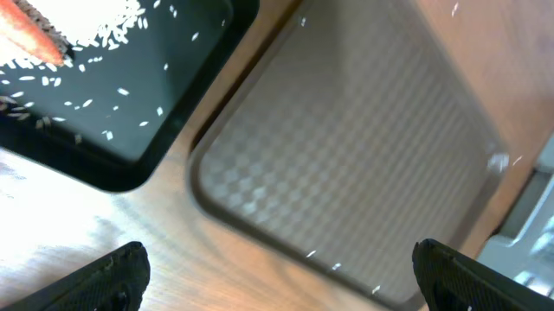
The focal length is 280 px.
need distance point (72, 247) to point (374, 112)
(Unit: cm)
About 31.8 cm.

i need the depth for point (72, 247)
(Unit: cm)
About 22.6 cm.

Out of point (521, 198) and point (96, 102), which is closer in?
Point (96, 102).

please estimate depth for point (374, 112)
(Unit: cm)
About 32.1 cm.

